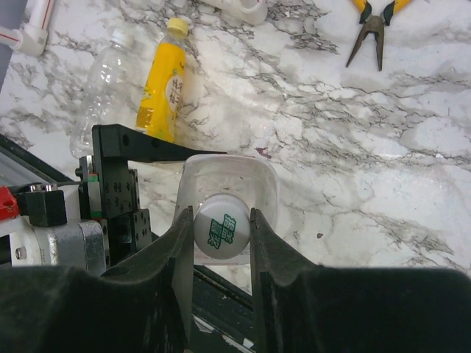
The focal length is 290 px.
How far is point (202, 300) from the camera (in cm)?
48.1
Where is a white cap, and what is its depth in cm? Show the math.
Pixel: (223, 216)
Opposite edges: (221, 193), (221, 259)
Span in pixels = 259 - 193 = 66 px
True span ≈ 3.1 cm
Depth = focal length * true span / span in pixels = 290 * 3.1 / 66 = 13.6 cm
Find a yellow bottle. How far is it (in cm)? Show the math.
Pixel: (160, 98)
Opposite edges: (149, 76), (183, 81)
Span in pixels = sqrt((183 - 149)^2 + (81 - 76)^2) = 34 px
True span ≈ 5.1 cm
Depth = focal length * true span / span in pixels = 290 * 5.1 / 34 = 43.5 cm
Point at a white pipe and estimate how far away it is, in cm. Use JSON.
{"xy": [251, 11], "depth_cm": 37.2}
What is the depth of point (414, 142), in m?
0.378
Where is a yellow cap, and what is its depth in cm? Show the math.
Pixel: (177, 25)
Opposite edges: (169, 22), (188, 30)
Span in pixels = sqrt((188 - 169)^2 + (30 - 22)^2) = 21 px
True span ≈ 2.9 cm
Depth = focal length * true span / span in pixels = 290 * 2.9 / 21 = 40.0 cm
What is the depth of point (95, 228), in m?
0.136
